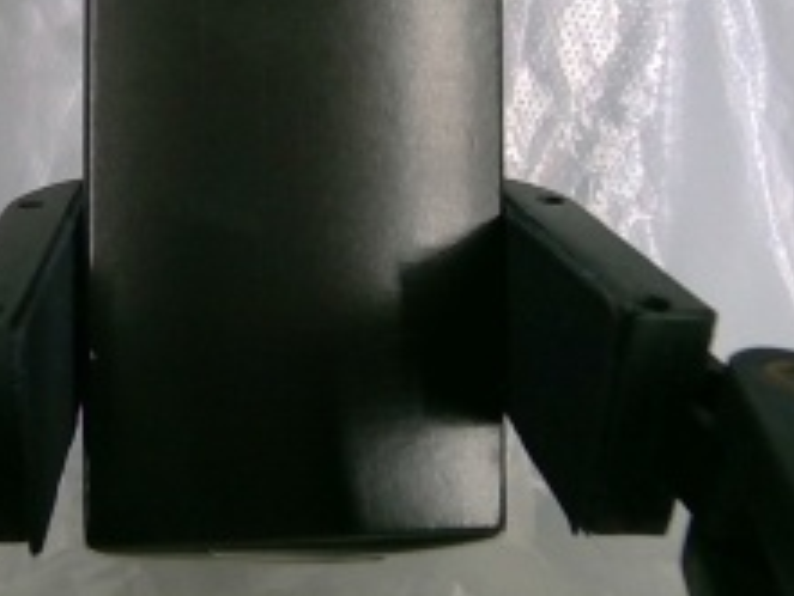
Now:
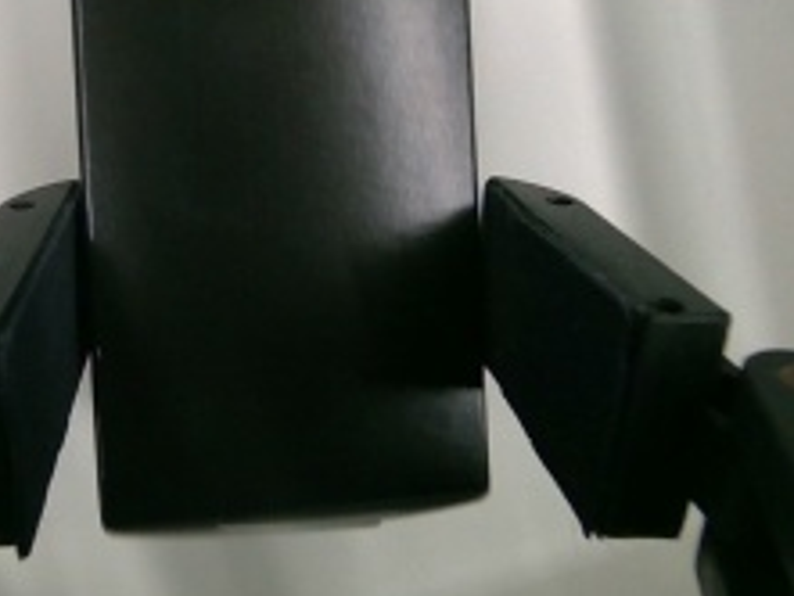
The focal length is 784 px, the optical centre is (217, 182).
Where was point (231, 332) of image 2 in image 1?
moved
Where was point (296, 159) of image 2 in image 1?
moved
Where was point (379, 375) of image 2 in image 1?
moved
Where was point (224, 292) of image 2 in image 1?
moved
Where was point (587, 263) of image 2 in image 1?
on the gripper
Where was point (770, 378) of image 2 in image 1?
on the gripper
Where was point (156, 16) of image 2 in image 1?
moved
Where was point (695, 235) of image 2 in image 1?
out of view
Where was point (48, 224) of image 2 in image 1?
on the gripper
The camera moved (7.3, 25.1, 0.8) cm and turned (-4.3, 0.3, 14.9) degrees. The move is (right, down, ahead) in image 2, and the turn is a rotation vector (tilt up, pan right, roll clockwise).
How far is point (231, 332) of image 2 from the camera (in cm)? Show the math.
In image 1: it moved, so can't triangulate
Estimated depth ≈ 8.8 cm
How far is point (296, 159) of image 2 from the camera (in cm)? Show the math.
In image 1: it moved, so can't triangulate
Estimated depth ≈ 8.9 cm
